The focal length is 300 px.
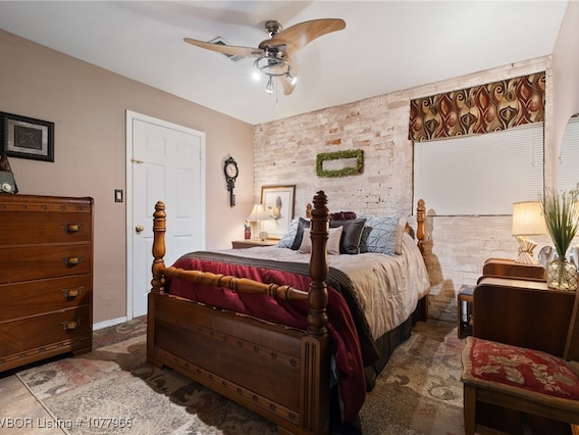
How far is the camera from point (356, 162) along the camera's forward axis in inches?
148

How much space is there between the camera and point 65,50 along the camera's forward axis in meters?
2.75

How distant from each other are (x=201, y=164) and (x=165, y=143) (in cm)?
54

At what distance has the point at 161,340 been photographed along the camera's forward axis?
7.03ft

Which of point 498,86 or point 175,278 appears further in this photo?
point 498,86

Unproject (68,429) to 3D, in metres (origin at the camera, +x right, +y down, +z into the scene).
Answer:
(-1.12, 1.08, 1.55)

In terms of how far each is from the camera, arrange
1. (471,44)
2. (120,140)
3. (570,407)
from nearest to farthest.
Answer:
(570,407) < (471,44) < (120,140)

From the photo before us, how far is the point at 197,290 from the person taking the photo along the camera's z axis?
196cm

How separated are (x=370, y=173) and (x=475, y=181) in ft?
3.76

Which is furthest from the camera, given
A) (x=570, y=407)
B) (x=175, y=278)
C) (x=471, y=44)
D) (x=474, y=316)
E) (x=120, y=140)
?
(x=120, y=140)

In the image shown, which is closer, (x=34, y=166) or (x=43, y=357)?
(x=43, y=357)

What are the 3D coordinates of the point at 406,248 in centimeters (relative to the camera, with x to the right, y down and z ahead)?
(112, 30, 280)

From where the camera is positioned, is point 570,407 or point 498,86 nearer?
point 570,407

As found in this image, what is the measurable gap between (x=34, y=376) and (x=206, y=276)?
1.44m

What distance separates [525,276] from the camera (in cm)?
216

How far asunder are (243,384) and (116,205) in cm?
240

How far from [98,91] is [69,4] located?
0.95m

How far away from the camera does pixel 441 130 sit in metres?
3.15

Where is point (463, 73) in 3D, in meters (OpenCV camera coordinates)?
(1.79, -1.48, 2.99)

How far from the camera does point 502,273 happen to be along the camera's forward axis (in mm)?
2279

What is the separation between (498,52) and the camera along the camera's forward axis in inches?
103

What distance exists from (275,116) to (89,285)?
320 centimetres

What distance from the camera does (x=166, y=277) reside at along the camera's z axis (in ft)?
7.22
